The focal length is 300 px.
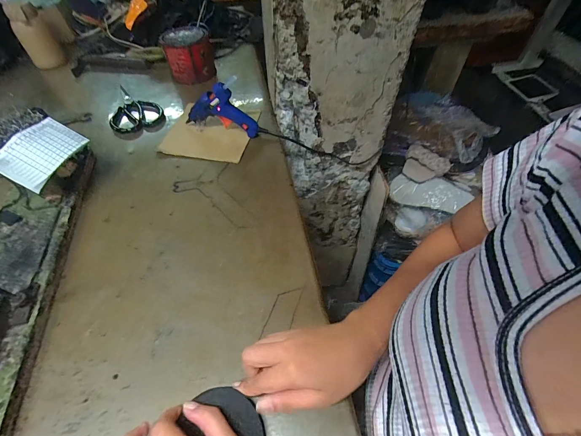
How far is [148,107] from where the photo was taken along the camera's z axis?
62.5 cm

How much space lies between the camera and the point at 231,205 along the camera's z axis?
464 mm

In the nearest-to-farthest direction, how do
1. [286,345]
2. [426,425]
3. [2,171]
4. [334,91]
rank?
[426,425] → [286,345] → [2,171] → [334,91]

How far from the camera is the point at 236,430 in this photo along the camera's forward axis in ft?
0.876

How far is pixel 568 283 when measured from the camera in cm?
15.7

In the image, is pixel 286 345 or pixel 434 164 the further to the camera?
pixel 434 164

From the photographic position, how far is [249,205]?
461 mm

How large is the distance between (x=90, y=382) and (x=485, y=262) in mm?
389

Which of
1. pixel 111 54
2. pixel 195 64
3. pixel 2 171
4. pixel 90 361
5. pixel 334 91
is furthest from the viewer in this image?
pixel 111 54

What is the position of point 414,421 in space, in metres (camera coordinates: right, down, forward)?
(0.084, 0.138, 0.202)

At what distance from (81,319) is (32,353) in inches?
2.09

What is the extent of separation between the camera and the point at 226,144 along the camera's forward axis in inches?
21.99

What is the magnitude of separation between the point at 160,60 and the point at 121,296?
65.9 cm

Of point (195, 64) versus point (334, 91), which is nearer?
point (334, 91)

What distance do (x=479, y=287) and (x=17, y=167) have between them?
0.525 metres

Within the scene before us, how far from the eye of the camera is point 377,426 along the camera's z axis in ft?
0.998

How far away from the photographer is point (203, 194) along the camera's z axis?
0.481 m

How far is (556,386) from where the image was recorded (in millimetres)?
147

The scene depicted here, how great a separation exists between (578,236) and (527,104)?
2.214 metres

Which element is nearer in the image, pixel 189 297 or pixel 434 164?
pixel 189 297

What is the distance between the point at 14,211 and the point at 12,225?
2.7cm

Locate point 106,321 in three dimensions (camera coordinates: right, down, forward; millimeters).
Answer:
(-218, 123, 351)

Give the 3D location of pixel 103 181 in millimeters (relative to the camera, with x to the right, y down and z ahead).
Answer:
(-318, -63, 503)
